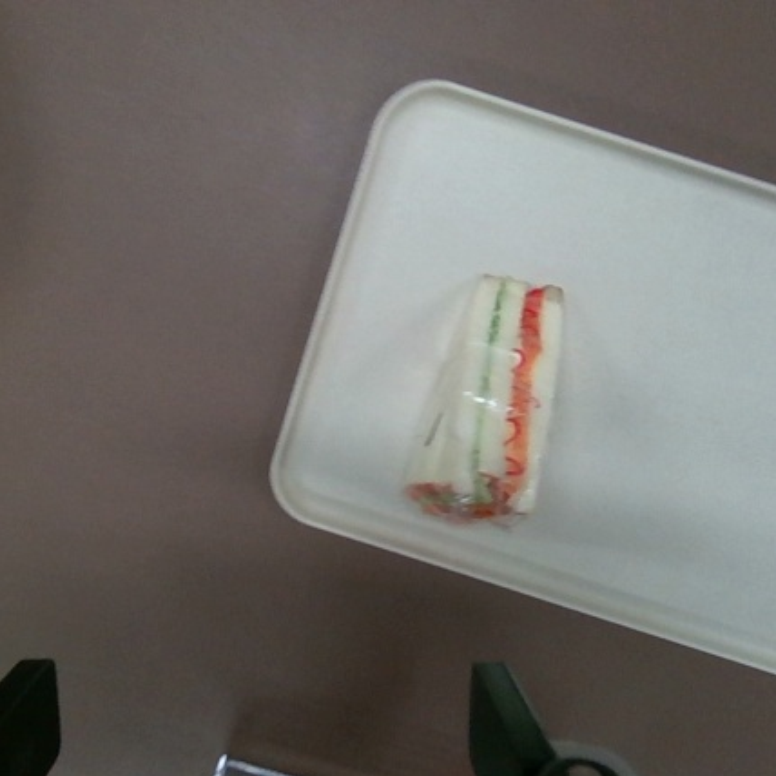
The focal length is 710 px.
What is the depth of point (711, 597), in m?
0.432
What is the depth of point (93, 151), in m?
0.407
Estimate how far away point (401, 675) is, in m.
0.465
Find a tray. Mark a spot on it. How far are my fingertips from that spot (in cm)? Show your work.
Where the fingertips would meet: at (270, 669), depth ≈ 16.3 cm
Tray: at (713, 515), depth ≈ 42.0 cm
Forward = object depth - fingertip depth = 42.0 - 16.3 = 25.7 cm
Right of the fingertips ≈ 24.7 cm
Down from the fingertips ≈ -1.0 cm
Distance = sqrt(forward^2 + right^2 + down^2) = sqrt(25.7^2 + 24.7^2 + (-1.0)^2) = 35.7 cm
